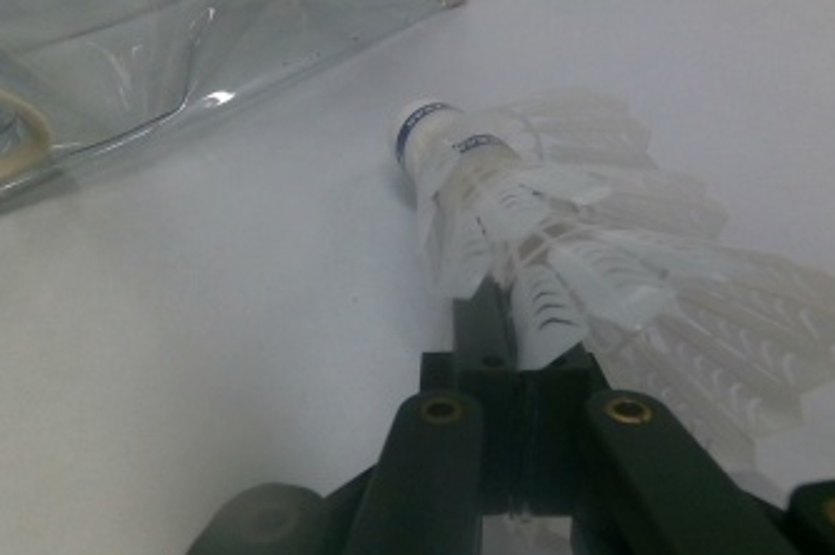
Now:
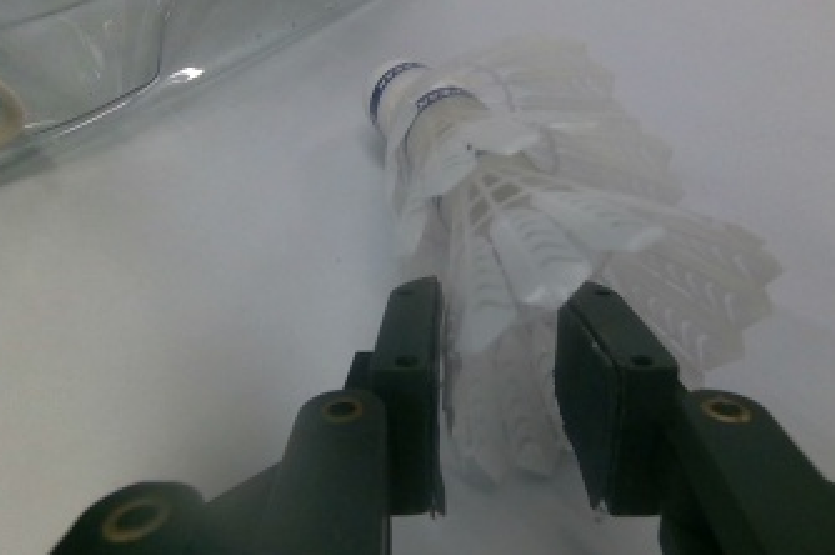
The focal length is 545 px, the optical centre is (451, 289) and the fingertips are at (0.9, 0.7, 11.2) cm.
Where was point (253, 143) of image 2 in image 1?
[276, 174]
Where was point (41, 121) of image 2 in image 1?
[67, 143]
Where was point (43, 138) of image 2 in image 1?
[70, 160]
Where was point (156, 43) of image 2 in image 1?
[184, 69]
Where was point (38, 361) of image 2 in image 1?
[52, 389]
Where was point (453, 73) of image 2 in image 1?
[487, 118]
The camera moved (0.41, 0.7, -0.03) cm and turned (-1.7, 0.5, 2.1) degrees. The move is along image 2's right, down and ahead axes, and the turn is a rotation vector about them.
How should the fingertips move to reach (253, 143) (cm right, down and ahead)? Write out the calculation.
In image 1: (276, 174)
Lens distortion: small
Corrected for the turn = (276, 174) rotated by (1.7, -0.5, -2.1) degrees = (265, 163)
Parallax in y = 163 - 143 = 20 px
Pixels from centre = 163 - 289 = -126 px
Depth = (focal length × move down - pixels from centre × move ahead) / parallax = (545 × 0.7 - (-126) × (-0.03)) / 20 = (381.5 - 3.78) / 20 = 377.72 / 20 = 18.9 cm
Right of the camera = (x - centre x) × depth / focal length = (253 - 451) × 18.9 / 545 = -6.9 cm
Down from the camera = (y - centre y) × depth / focal length = (143 - 289) × 18.9 / 545 = -5.1 cm
From the fingertips = (right, down, depth) - fingertips = (-6.9, -5.1, 18.9) - (0.9, 0.7, 11.2) = (-7.8, -5.8, 7.7) cm
Between the fingers? no
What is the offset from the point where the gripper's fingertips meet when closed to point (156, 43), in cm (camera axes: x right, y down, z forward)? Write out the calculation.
In image 1: (184, 69)
Lens distortion: small
Corrected for the turn = (184, 69) rotated by (1.7, -0.5, -2.1) degrees = (166, 59)
Parallax in y = 59 - 43 = 16 px
Pixels from centre = 59 - 289 = -230 px
Depth = (focal length × move down - pixels from centre × move ahead) / parallax = (545 × 0.7 - (-230) × (-0.03)) / 16 = (381.5 - 6.9) / 16 = 374.6 / 16 = 23.4 cm
Right of the camera ≈ -12.8 cm
Down from the camera ≈ -10.7 cm
From the fingertips = (right, down, depth) - fingertips = (-12.8, -10.7, 23.4) - (0.9, 0.7, 11.2) = (-13.7, -11.4, 12.2) cm
Between the fingers? no
